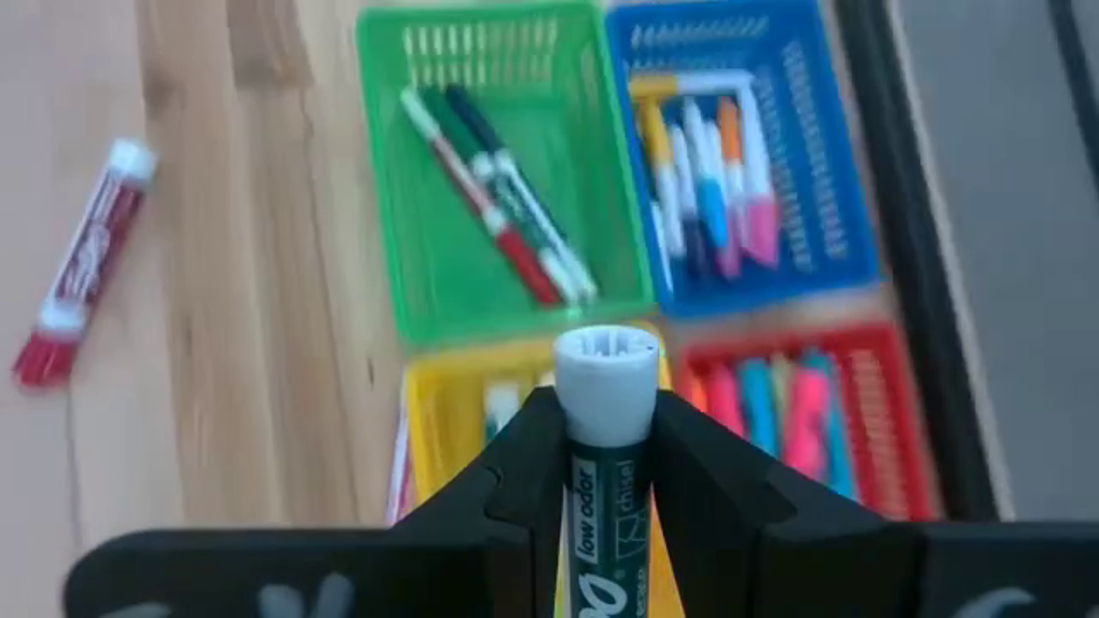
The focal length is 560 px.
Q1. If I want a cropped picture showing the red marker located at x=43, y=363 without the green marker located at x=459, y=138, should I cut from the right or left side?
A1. right

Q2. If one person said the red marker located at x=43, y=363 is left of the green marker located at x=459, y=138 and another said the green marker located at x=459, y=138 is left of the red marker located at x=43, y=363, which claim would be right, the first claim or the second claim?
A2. the first claim

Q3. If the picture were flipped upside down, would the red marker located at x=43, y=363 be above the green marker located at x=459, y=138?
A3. yes

